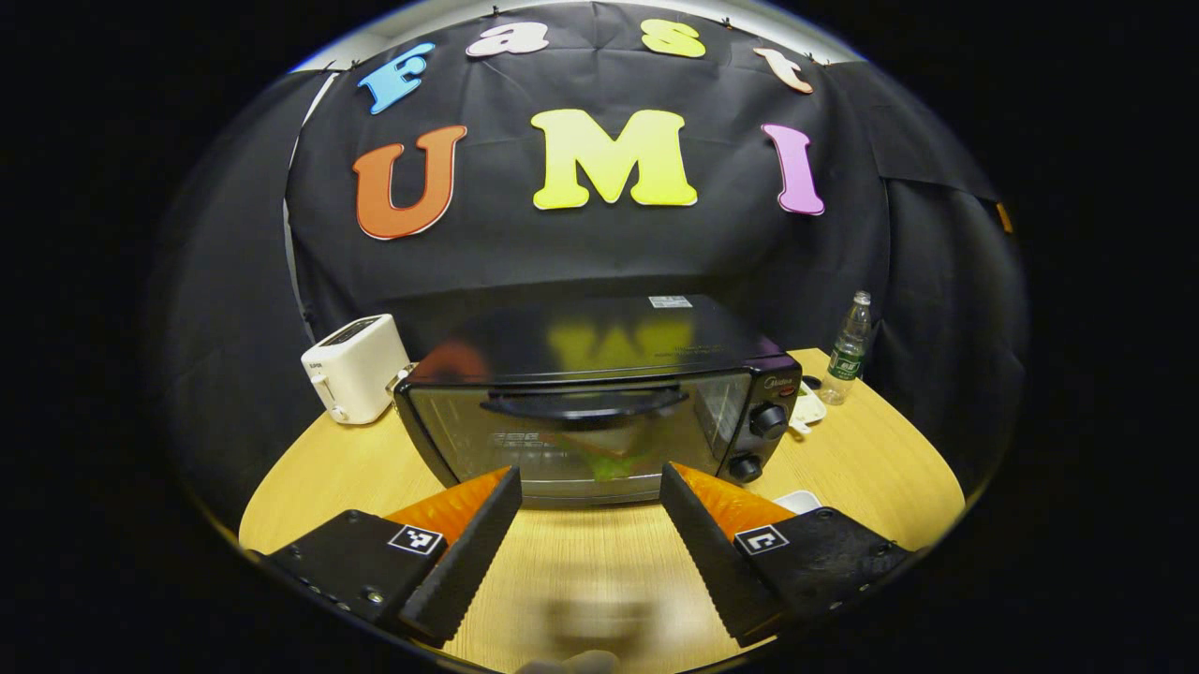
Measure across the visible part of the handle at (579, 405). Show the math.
True span ≈ 13.3 cm
Edge pixels: (487, 409), (682, 401)
Span in pixels = sqrt((682 - 487)^2 + (409 - 401)^2) = 195 px
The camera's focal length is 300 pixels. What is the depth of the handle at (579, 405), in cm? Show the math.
Depth = focal length * true span / span in pixels = 300 * 13.3 / 195 = 20.5 cm
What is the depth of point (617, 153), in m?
0.454
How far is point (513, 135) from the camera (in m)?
0.425
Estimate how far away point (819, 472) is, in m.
0.265
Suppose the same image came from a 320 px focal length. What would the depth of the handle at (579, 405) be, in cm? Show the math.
Depth = focal length * true span / span in pixels = 320 * 13.3 / 195 = 21.8 cm
